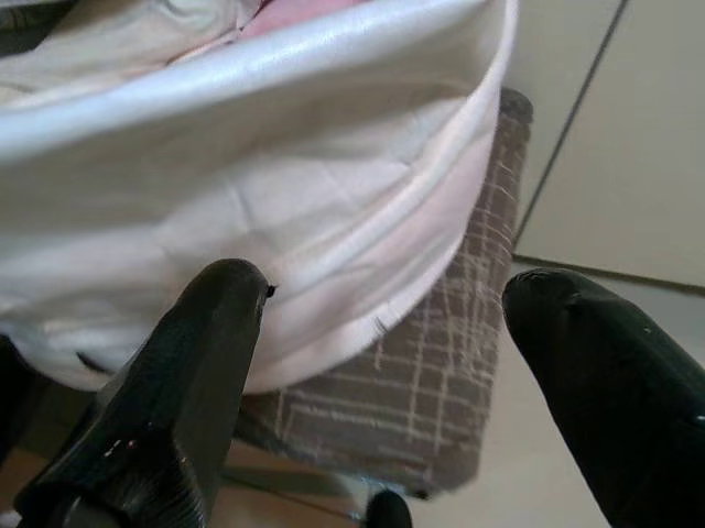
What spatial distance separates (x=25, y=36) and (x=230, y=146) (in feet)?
0.548

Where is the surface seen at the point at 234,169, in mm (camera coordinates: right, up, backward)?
(-37, 28, -140)

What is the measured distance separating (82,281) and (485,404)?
0.250m

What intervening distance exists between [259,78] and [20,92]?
18.7cm

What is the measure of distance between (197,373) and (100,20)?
0.731ft

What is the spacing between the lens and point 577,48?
0.432m

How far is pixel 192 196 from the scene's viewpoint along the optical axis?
14.3 cm

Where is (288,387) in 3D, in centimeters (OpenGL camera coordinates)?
(-4.4, -8.7, -30.1)

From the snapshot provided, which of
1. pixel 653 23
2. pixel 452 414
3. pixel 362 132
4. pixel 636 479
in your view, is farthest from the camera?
pixel 653 23

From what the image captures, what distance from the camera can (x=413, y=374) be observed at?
0.965 ft

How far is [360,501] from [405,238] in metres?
0.557

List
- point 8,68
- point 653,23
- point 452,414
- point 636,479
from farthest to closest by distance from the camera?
point 653,23 → point 452,414 → point 8,68 → point 636,479

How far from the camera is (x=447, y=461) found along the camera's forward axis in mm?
284

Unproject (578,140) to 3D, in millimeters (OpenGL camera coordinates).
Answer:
(263, 138, -512)

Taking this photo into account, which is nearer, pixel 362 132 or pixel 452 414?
pixel 362 132

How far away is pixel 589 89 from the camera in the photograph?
46.0 centimetres

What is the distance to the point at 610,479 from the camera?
0.070m

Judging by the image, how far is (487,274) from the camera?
35.0 centimetres

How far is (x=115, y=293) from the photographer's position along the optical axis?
0.556 ft

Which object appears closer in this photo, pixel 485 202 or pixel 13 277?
pixel 13 277

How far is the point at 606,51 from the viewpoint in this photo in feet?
1.396

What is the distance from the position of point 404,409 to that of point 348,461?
0.171 ft

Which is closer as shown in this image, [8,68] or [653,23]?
[8,68]
